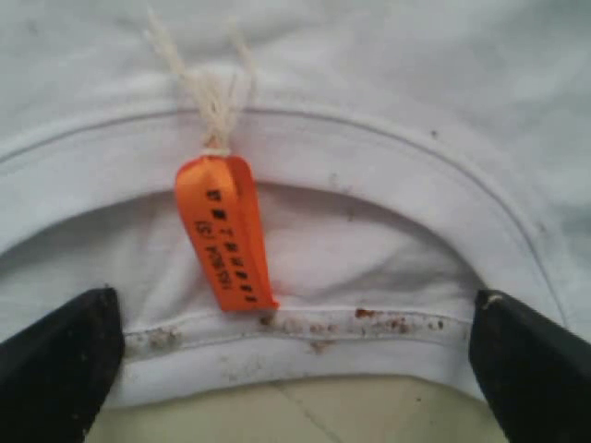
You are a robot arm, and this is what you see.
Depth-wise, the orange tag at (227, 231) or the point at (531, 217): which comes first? The orange tag at (227, 231).
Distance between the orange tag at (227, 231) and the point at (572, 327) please 12.0 cm.
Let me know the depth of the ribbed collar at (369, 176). 11.9 cm.
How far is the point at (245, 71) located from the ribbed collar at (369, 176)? 4.1 cm.
